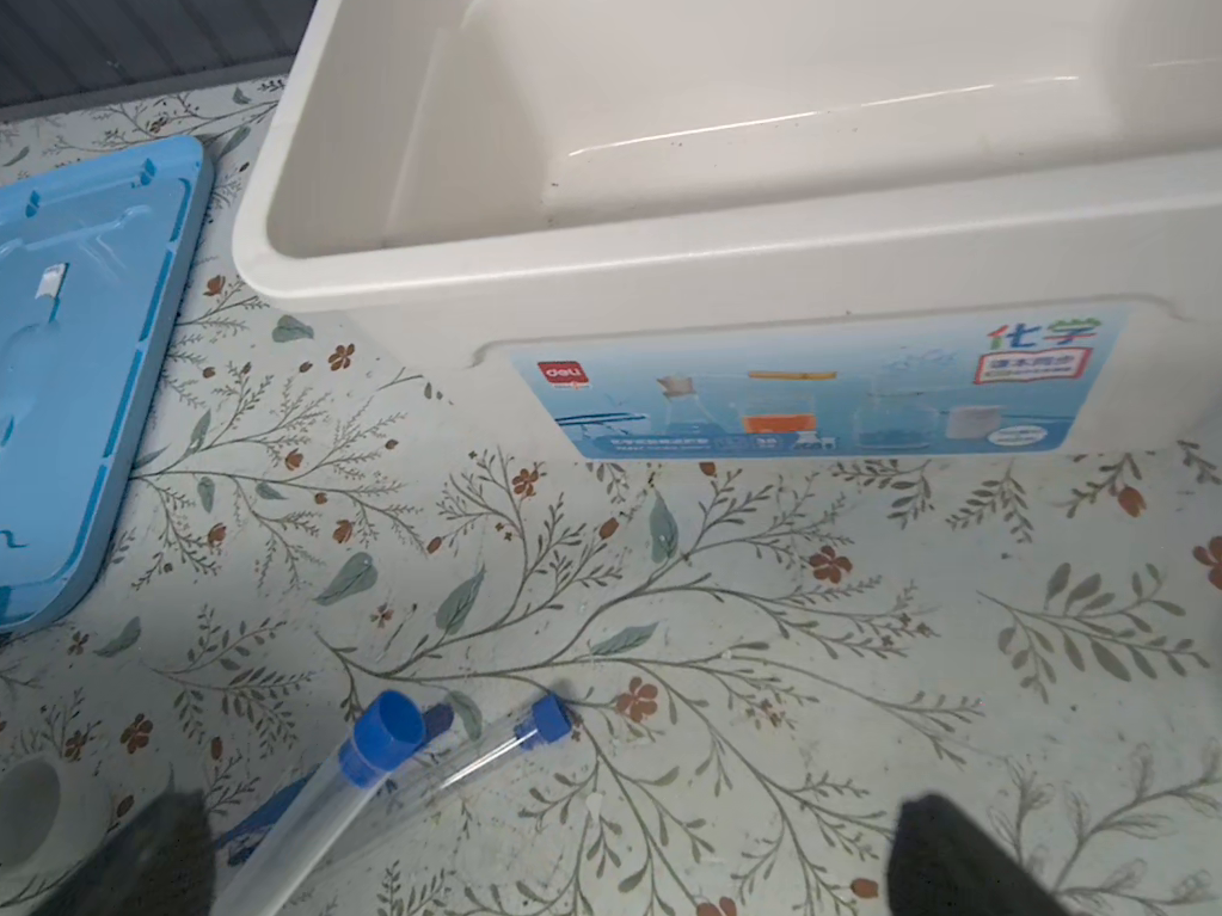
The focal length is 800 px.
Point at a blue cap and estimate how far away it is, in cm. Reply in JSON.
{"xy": [391, 731], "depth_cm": 20.0}
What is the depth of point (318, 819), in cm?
21.8
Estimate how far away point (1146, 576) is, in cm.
28.0
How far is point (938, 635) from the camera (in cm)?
29.2
